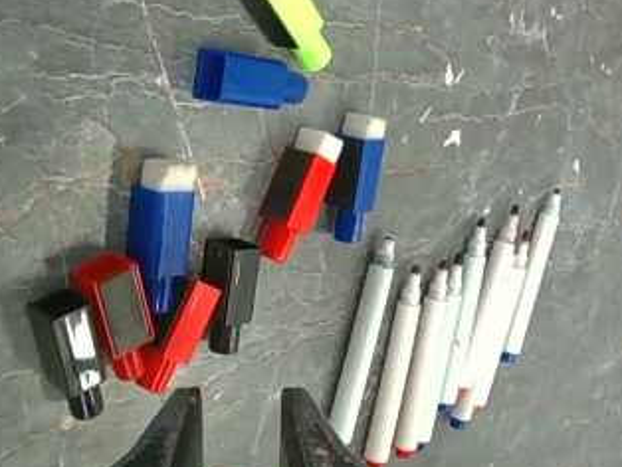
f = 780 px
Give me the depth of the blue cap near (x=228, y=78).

It's about 7.7 in away.

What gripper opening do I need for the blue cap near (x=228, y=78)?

Roughly 0.5 in.

